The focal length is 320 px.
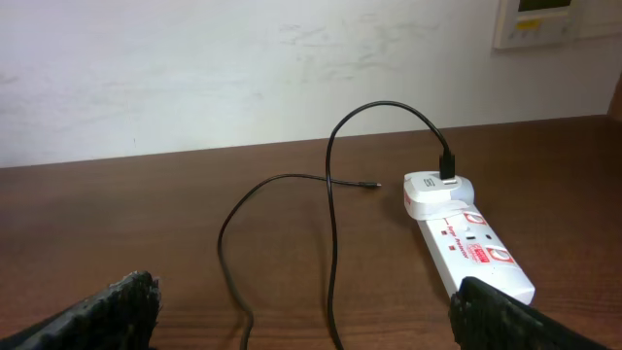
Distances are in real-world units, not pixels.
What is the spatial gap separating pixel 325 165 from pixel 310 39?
21.9 centimetres

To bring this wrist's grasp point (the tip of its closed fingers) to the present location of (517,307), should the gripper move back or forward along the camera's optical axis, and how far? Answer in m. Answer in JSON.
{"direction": "back", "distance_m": 0.023}

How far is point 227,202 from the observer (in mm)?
457

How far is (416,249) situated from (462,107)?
376 millimetres

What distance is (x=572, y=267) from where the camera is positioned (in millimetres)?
301

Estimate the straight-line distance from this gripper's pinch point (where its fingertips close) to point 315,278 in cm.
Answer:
23.6

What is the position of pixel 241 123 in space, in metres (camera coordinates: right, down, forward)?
(-0.129, -0.097, 0.612)

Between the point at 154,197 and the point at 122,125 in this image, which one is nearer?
the point at 154,197

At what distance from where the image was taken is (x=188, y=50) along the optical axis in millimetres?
547

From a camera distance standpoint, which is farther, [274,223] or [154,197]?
[154,197]

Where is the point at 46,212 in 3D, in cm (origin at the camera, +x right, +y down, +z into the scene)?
(-40.6, 6.0, 48.4)

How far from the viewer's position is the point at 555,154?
19.40 inches

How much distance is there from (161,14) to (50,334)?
0.583 m

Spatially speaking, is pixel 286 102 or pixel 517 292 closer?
pixel 517 292

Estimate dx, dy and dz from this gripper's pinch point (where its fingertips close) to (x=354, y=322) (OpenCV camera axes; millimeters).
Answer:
(40, 94, 178)

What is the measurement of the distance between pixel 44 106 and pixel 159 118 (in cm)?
21.7

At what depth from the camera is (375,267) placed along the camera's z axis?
1.062 feet

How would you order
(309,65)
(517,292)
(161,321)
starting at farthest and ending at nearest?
(309,65) → (161,321) → (517,292)

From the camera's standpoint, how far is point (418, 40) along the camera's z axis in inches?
21.41

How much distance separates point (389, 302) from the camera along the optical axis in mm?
286

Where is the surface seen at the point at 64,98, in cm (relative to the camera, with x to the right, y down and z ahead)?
(-45.7, -14.1, 58.6)

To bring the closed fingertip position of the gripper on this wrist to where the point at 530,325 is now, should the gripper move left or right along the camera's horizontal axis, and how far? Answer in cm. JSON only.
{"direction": "right", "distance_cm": 4.7}

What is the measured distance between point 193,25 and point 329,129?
300mm

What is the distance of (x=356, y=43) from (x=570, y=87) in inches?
16.35

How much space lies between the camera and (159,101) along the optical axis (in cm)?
59.0

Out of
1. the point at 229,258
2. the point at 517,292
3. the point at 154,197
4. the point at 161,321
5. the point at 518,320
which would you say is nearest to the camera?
the point at 518,320

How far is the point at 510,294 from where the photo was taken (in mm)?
258
